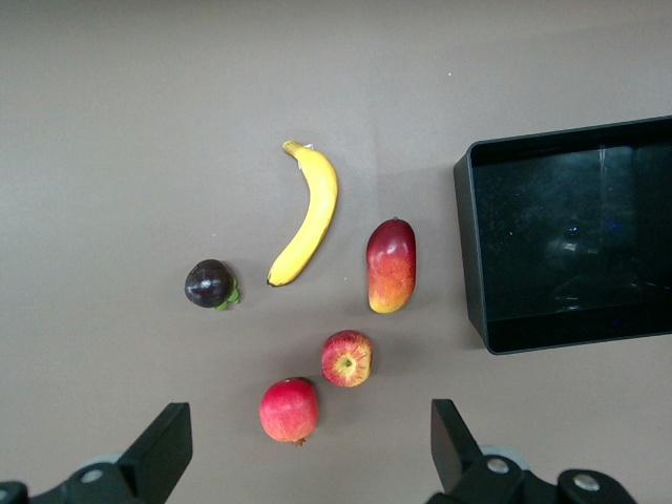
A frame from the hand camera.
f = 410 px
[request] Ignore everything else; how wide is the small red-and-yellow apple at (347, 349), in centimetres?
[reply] about 6.2 cm
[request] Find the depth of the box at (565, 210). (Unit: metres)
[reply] about 0.541 m
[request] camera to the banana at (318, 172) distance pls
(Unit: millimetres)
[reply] about 516 mm
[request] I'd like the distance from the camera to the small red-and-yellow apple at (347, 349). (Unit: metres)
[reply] about 0.509 m
